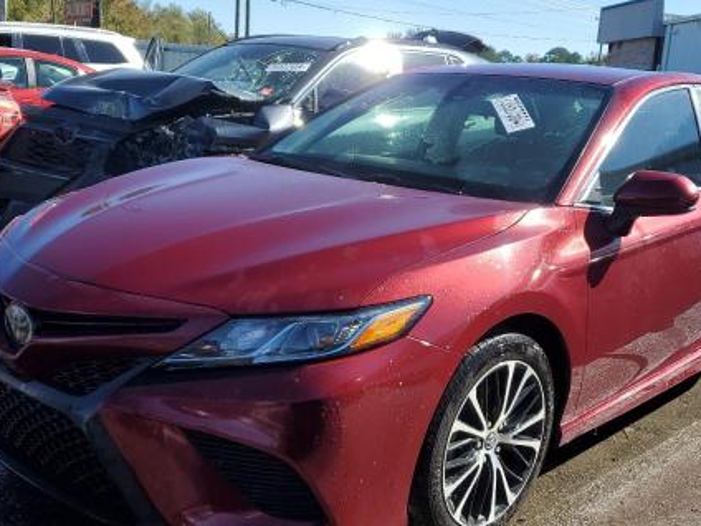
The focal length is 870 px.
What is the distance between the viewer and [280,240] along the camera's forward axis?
8.42ft

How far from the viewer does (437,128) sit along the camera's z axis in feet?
11.9

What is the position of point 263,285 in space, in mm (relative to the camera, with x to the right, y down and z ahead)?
(-231, 60, 2354)

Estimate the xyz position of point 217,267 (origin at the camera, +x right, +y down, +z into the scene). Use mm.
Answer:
(-365, 12, 2432)

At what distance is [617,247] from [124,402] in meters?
1.84

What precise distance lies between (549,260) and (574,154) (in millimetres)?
584

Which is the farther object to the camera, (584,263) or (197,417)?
(584,263)

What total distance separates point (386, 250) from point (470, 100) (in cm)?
146

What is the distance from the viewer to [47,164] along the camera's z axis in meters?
6.12

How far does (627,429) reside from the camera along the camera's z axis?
3.91 m

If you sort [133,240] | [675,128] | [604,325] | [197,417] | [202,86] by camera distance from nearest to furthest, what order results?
1. [197,417]
2. [133,240]
3. [604,325]
4. [675,128]
5. [202,86]

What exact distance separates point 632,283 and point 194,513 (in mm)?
1852

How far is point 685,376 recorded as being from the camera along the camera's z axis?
12.6 feet

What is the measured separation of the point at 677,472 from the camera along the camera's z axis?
138 inches

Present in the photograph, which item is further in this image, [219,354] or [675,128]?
[675,128]

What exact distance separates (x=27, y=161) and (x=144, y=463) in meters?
4.48

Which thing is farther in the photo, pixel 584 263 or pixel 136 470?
pixel 584 263

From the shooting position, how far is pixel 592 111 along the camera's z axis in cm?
344

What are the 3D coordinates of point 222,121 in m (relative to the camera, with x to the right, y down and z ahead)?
(-0.83, -0.92, 5.77)

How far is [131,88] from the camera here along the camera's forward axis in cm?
626

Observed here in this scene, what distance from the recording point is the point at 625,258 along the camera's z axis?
317 cm

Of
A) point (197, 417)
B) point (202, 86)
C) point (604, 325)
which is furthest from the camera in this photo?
point (202, 86)

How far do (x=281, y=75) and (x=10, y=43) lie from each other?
827cm
